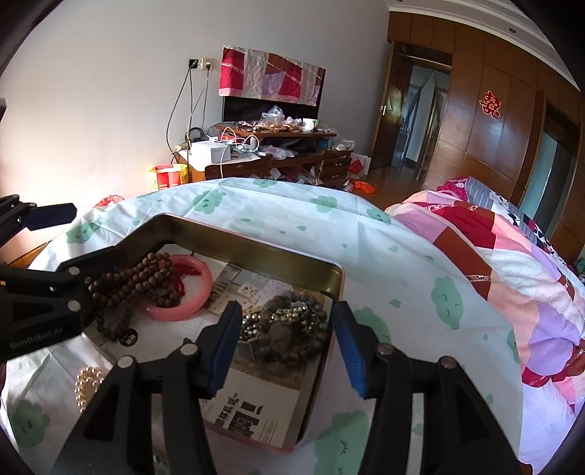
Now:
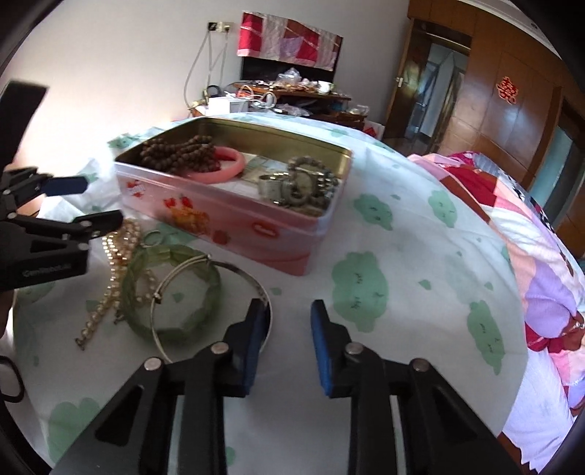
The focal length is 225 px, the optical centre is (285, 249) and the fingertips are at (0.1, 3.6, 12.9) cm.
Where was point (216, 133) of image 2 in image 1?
[179, 234]
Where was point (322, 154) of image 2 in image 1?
[307, 266]
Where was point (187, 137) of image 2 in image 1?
[143, 251]
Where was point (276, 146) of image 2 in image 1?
[251, 250]
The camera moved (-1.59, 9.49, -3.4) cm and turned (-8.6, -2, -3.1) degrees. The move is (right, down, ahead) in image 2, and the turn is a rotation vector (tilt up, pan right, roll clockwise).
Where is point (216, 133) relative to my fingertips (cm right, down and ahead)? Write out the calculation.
In image 1: (179, 234)
Lens distortion: too large to triangulate
Depth ≈ 25.6 cm
Right of the camera ≈ -9.0 cm
Down from the camera ≈ -15.0 cm
Offset = (right, down, depth) - fingertips = (-9.0, -15.0, 25.6) - (0.1, 3.6, 12.9) = (-9.1, -18.6, 12.7) cm
Would closing now pinch that exact spot? no
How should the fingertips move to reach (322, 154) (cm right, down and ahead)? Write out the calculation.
In image 1: (307, 266)
Lens distortion: too large to triangulate
Depth ≈ 23.1 cm
Right of the camera ≈ 4.1 cm
Down from the camera ≈ -10.5 cm
Offset = (right, down, depth) - fingertips = (4.1, -10.5, 23.1) - (0.1, 3.6, 12.9) = (4.0, -14.1, 10.2) cm
Would closing now pinch that exact spot? no
